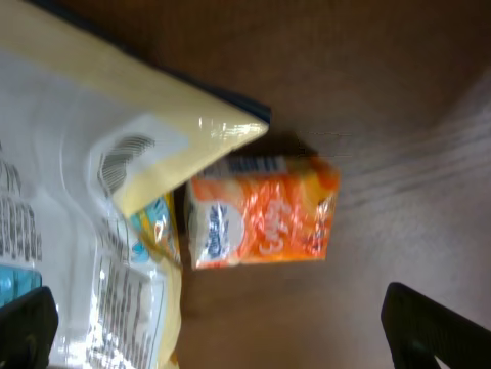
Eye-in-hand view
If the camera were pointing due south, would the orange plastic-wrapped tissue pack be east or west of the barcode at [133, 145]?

west

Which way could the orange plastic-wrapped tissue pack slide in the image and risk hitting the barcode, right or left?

left

